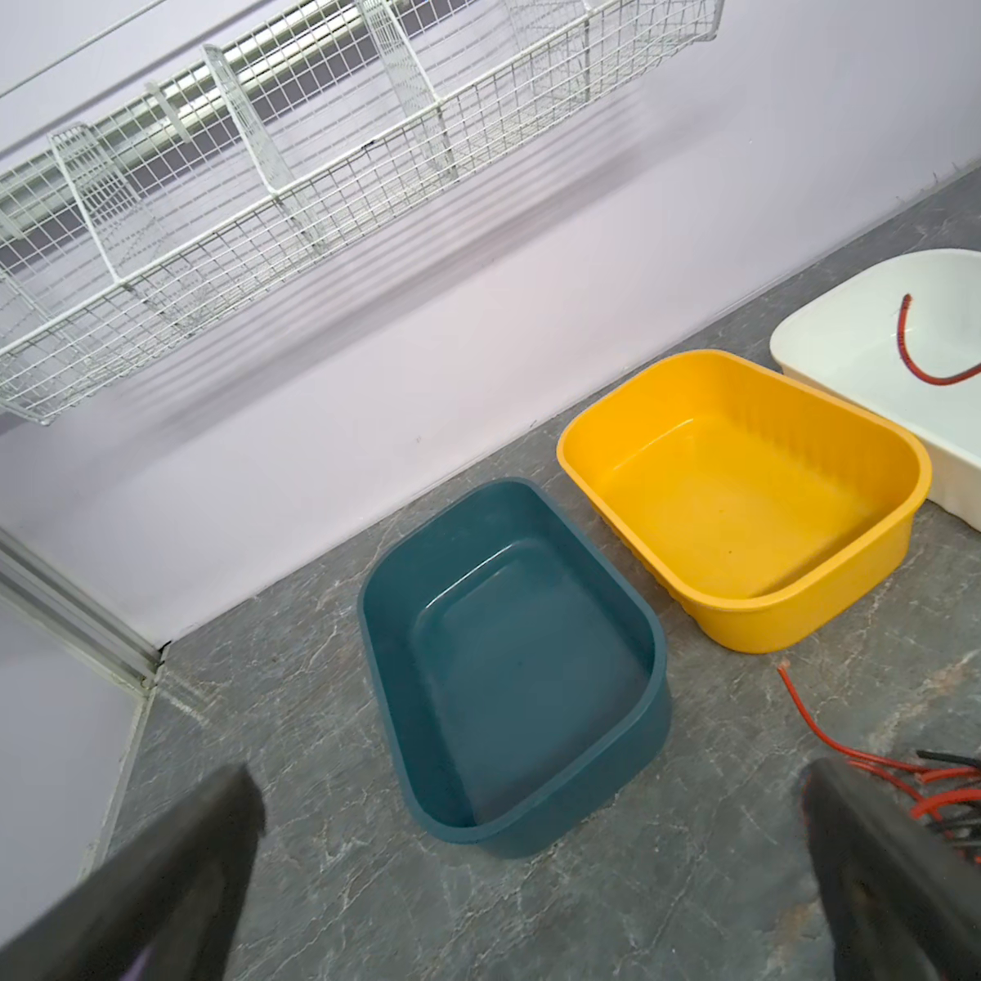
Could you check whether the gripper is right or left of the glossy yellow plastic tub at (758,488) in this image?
Left.
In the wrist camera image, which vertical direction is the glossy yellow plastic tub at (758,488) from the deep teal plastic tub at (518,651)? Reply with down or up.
Up.
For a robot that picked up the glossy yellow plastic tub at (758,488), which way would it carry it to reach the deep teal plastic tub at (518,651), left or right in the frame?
Left.
